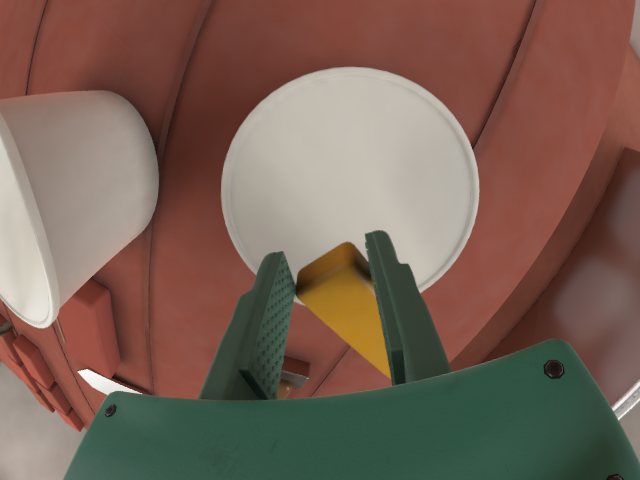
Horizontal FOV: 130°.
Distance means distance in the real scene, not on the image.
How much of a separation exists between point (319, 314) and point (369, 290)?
0.029 m

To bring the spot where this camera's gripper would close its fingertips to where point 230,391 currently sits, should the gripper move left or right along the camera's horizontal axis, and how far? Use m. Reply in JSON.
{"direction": "left", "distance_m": 0.028}

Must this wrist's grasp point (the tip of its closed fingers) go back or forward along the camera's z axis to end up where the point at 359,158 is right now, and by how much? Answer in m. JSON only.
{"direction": "forward", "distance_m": 0.027}

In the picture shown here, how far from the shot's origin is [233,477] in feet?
0.106

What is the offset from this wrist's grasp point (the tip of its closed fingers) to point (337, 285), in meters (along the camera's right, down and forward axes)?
(0.003, 0.016, -0.017)

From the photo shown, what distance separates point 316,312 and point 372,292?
3.0cm

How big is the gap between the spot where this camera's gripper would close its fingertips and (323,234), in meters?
0.053

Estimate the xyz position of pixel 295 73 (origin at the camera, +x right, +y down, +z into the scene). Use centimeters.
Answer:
(-2.2, -15.1, 22.5)

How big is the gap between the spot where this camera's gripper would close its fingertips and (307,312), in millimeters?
219

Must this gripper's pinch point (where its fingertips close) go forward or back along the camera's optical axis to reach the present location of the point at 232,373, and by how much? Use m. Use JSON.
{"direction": "back", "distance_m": 0.077}

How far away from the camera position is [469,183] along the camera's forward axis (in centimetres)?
17.5

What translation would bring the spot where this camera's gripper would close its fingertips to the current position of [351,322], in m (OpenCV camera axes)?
(0.012, 0.038, -0.005)

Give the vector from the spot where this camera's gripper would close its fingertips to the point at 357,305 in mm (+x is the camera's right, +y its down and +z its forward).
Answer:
(14, 27, -11)

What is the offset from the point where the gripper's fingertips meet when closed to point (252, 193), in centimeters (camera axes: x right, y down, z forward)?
(-5.1, -3.7, 4.1)

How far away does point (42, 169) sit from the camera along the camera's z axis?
0.119 m

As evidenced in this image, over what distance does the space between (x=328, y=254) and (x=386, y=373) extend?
9.4 centimetres

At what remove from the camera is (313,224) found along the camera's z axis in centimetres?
19.5

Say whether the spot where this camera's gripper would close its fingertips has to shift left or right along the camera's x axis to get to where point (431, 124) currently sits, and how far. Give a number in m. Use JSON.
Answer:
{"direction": "right", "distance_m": 0.066}

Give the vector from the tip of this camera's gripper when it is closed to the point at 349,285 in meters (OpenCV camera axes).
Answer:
(0.009, 0.016, -0.018)

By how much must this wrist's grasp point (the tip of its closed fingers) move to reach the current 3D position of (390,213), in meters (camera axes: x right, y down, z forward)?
(0.044, -0.023, 0.043)
